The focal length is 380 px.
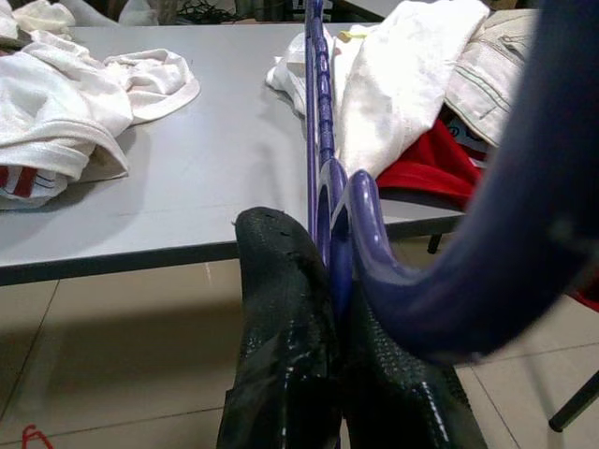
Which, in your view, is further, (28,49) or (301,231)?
(28,49)

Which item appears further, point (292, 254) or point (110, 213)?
point (110, 213)

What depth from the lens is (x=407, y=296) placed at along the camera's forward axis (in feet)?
0.189

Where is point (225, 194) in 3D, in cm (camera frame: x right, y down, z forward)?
(-5.7, -2.1, 29.7)

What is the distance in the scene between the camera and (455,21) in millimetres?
329

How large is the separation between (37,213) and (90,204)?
3.4cm

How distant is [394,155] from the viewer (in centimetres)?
26.4

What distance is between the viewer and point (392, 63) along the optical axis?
31.3 centimetres

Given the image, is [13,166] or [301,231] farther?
[13,166]

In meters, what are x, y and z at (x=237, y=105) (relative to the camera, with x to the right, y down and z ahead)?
(-0.071, -0.136, 0.444)

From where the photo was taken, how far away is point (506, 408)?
88.8 centimetres

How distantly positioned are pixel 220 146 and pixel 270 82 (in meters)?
0.174

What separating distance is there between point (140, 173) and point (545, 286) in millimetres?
323

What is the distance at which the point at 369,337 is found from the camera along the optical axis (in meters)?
0.063

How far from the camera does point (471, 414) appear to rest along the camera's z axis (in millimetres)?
63

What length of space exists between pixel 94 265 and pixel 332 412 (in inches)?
8.81

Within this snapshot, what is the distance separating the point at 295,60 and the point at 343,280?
38.0 centimetres

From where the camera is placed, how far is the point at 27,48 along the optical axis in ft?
1.176

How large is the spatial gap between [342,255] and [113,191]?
0.265m

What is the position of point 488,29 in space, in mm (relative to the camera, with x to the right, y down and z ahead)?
(188, -189, 366)

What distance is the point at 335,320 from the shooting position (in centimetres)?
7.3

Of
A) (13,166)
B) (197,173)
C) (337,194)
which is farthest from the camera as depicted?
(197,173)

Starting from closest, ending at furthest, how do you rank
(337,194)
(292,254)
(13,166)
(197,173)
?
(292,254) → (337,194) → (13,166) → (197,173)
